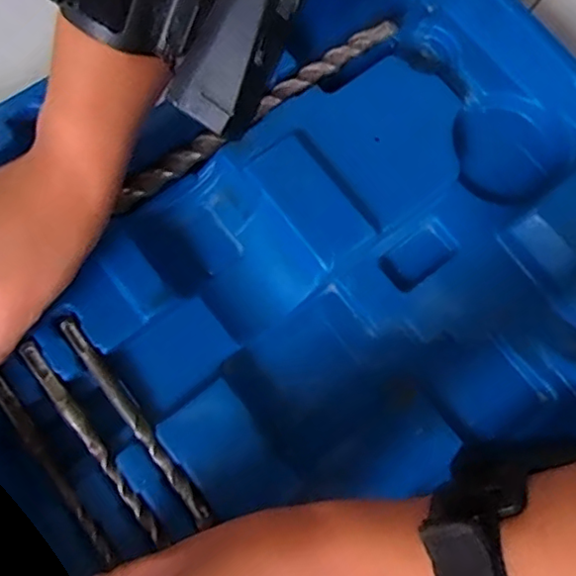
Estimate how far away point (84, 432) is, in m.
0.318
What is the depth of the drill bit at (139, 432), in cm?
32.7
